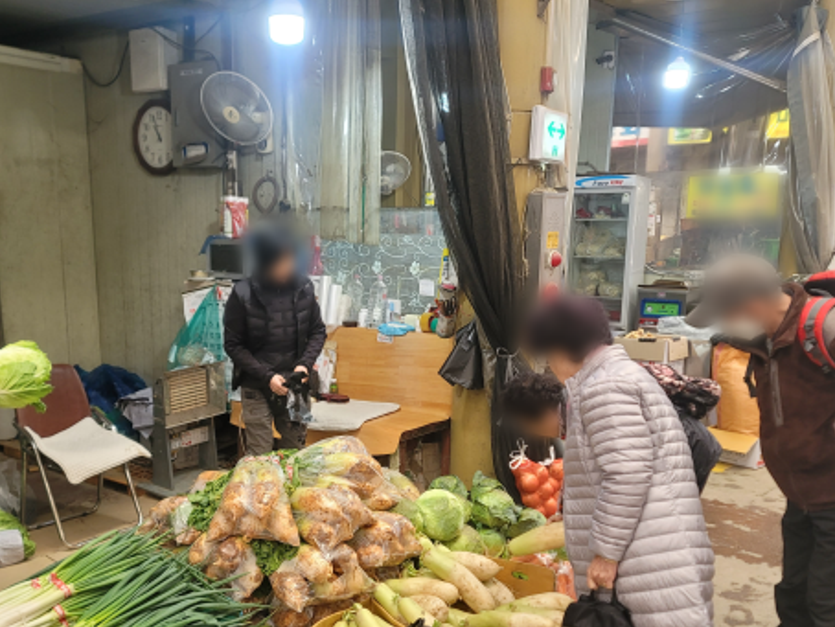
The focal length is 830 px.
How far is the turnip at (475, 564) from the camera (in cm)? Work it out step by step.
Edges: (450, 551), (487, 581)
True size ≈ 21.5 cm
Size in the image = sqrt((487 - 450)^2 + (581 - 551)^2) = 48 px
Depth = focal length * true size / size in the image = 830 * 21.5 / 48 = 371.8 cm
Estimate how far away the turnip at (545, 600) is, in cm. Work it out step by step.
Edges: (515, 599), (572, 601)
True size ≈ 24.5 cm
Size in the image = sqrt((572 - 515)^2 + (601 - 599)^2) = 57 px
Depth = focal length * true size / size in the image = 830 * 24.5 / 57 = 356.8 cm
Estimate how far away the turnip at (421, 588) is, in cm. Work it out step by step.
Edges: (385, 581), (459, 595)
True size ≈ 32.4 cm
Size in the image = sqrt((459 - 385)^2 + (595 - 581)^2) = 75 px
Depth = focal length * true size / size in the image = 830 * 32.4 / 75 = 358.6 cm
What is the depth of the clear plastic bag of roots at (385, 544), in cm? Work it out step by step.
Edges: (357, 556), (416, 528)
True size ≈ 28.5 cm
Size in the image = sqrt((416 - 357)^2 + (556 - 528)^2) = 65 px
Depth = focal length * true size / size in the image = 830 * 28.5 / 65 = 363.9 cm
